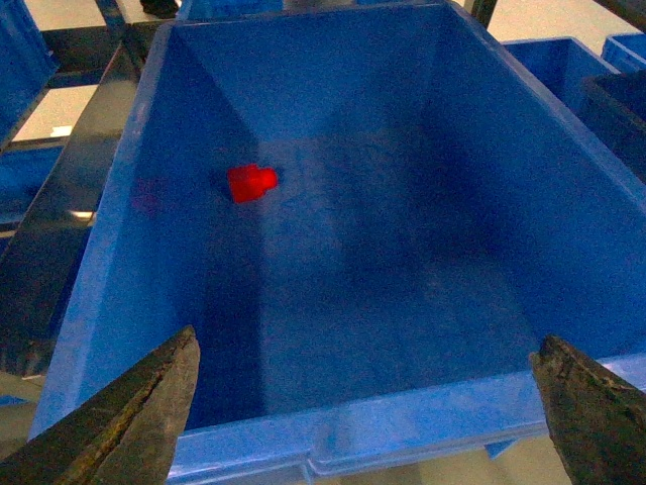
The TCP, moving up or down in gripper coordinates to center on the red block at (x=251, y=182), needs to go 107 millimeters down.
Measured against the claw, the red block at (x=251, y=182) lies left.
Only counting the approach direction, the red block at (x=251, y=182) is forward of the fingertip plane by 398 millimeters.
